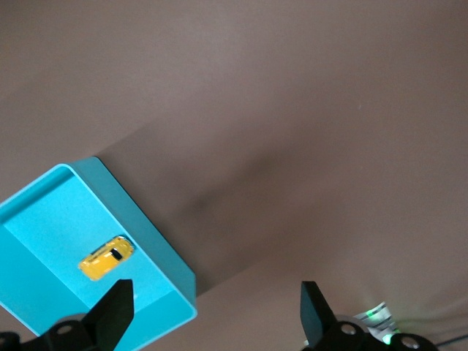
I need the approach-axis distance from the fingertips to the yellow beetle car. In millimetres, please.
329
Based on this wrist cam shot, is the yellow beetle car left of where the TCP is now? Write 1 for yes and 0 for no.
1
